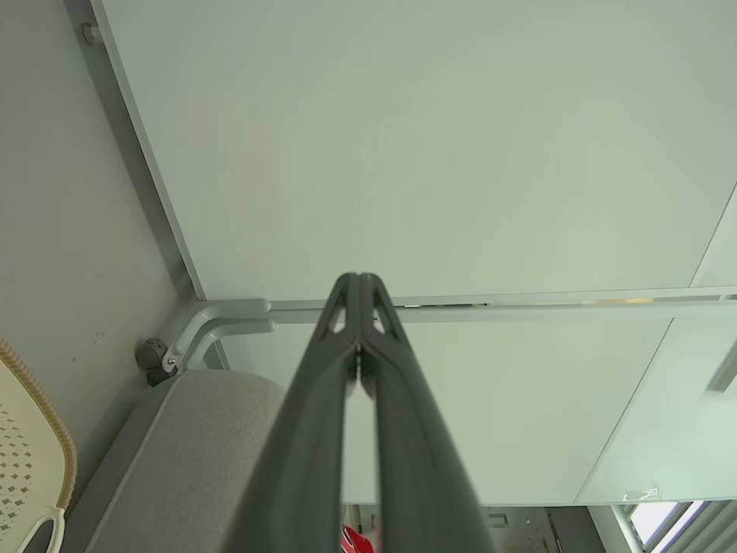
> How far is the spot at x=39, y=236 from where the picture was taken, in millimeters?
532 millimeters
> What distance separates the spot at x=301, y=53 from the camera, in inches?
23.7 inches
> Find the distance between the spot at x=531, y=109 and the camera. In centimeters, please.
65.3 centimeters
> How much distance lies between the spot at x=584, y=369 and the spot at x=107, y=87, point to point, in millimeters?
1295 millimeters
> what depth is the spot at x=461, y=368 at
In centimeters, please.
104.7 centimeters
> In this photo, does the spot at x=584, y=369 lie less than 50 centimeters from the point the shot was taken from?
No
